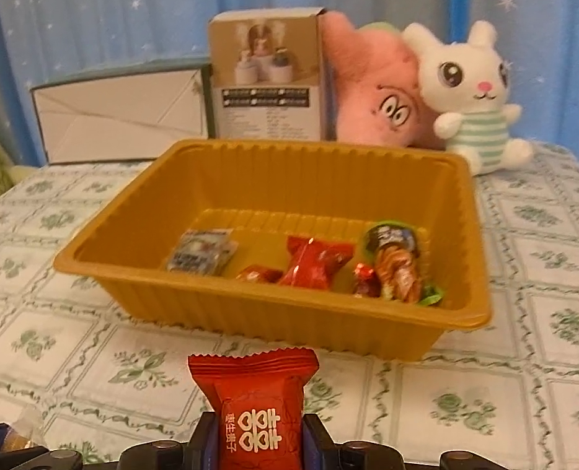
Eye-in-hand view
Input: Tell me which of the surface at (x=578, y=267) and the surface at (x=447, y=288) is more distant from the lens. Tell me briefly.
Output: the surface at (x=578, y=267)
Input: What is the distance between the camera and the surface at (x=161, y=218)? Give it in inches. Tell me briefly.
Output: Around 15.5 inches.
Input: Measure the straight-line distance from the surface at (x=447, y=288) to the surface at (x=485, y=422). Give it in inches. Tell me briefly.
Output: Around 3.6 inches.
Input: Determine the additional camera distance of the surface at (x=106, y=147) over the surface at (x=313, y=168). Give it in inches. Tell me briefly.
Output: Just about 7.6 inches.
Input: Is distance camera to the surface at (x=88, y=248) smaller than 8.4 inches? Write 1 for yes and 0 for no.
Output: 0
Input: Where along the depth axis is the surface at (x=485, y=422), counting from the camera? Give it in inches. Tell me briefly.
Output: Approximately 9.2 inches.
